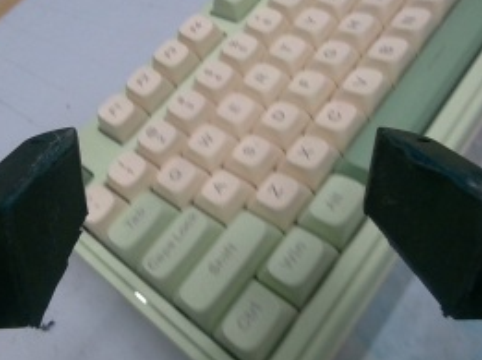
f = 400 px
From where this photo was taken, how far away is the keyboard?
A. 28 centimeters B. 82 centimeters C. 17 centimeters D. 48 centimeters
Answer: C
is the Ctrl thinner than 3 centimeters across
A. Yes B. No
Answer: A
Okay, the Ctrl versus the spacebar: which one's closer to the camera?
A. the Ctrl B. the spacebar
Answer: A
